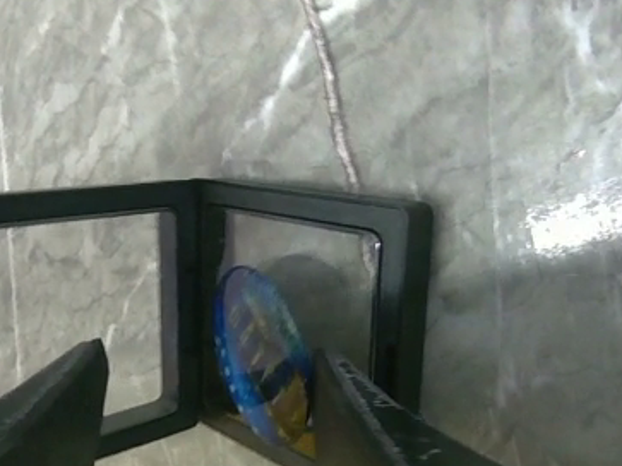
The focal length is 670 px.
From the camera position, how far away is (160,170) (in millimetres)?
203

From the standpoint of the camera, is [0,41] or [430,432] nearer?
[430,432]

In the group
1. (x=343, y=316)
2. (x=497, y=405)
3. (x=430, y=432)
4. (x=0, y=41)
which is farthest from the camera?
(x=0, y=41)

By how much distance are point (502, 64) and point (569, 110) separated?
15mm

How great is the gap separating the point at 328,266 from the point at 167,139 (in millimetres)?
71

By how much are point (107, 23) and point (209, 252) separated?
0.09 meters

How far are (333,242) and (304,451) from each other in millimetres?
51

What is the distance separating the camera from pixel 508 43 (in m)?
0.13

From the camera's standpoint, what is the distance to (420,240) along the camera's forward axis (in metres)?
0.14

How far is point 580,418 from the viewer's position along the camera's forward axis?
0.13 metres

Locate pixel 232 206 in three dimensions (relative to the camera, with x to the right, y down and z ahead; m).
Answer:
(-0.020, -0.007, 0.172)

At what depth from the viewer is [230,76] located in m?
0.18

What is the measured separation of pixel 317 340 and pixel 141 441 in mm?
55

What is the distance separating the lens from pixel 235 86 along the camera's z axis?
0.18 meters

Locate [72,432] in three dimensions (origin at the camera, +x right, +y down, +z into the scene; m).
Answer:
(-0.043, 0.036, 0.115)

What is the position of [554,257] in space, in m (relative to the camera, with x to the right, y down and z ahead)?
(0.044, 0.005, 0.126)

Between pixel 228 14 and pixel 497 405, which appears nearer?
pixel 497 405

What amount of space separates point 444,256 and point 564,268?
0.079 feet

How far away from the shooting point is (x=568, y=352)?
12.6 centimetres

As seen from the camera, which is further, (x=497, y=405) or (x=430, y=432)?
(x=497, y=405)

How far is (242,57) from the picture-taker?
6.85 inches

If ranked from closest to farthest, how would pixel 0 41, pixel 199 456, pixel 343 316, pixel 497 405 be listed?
1. pixel 497 405
2. pixel 343 316
3. pixel 199 456
4. pixel 0 41

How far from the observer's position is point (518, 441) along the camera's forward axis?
134 millimetres
